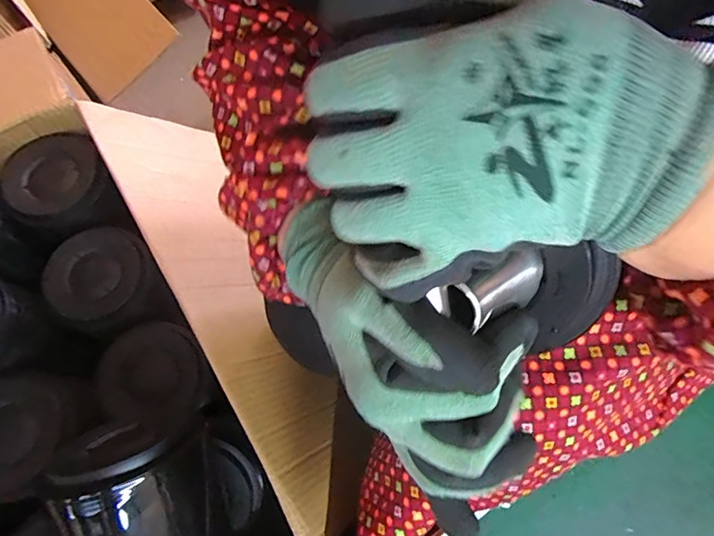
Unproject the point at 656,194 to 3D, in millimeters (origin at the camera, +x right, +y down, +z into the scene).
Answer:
(98, -24, 147)

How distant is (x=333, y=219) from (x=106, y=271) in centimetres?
44.7

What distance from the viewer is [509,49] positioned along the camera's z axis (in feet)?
0.431

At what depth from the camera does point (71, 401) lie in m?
0.478

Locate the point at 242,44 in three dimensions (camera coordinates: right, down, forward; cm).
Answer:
(-6.9, -13.5, 28.0)

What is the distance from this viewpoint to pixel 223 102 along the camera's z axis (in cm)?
29.6

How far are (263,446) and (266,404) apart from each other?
0.045 m

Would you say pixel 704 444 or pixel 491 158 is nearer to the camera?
pixel 491 158

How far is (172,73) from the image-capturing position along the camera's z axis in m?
1.485

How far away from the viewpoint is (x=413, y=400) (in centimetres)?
18.7

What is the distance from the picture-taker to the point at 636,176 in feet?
0.476

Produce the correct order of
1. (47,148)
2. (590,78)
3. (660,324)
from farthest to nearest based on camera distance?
1. (47,148)
2. (660,324)
3. (590,78)

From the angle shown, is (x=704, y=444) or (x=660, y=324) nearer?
(x=660, y=324)

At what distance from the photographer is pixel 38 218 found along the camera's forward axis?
0.527 m

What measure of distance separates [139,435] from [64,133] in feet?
1.354

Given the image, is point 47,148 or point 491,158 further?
point 47,148

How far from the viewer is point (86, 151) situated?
572 mm

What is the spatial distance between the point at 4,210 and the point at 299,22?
0.448m

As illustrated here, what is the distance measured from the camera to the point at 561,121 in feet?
0.446

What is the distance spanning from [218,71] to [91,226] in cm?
36.6

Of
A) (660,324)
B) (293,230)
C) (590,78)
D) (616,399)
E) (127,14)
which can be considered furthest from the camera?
(127,14)

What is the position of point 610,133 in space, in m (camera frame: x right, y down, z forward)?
(0.078, -0.041, 0.139)

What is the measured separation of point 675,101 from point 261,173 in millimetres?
185
